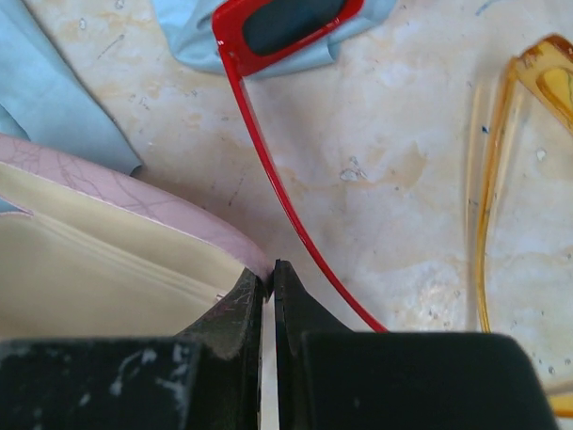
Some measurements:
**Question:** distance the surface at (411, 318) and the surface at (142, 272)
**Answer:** ~128 mm

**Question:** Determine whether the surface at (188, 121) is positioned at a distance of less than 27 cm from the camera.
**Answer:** yes

